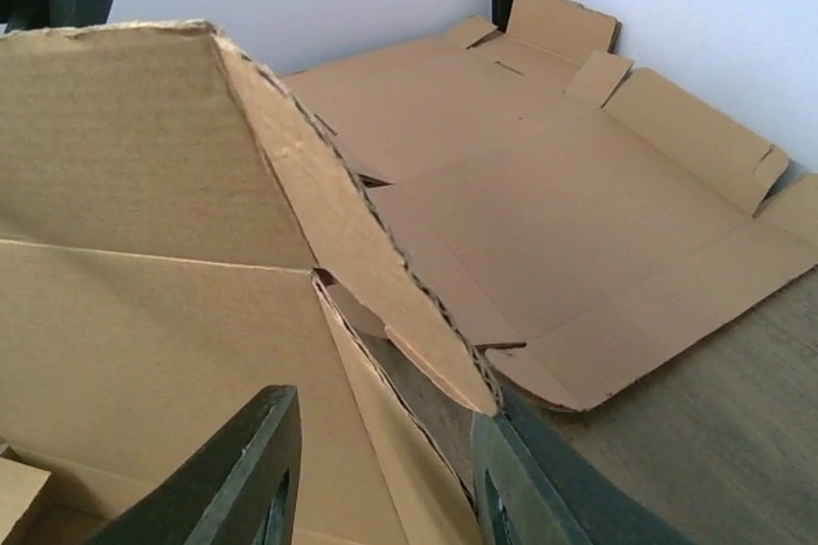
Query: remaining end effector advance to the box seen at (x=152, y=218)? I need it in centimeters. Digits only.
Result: 2.8
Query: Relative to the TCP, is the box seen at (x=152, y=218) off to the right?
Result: no
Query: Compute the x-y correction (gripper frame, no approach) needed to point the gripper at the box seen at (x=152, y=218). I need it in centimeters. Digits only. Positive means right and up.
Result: -4.8, 2.6
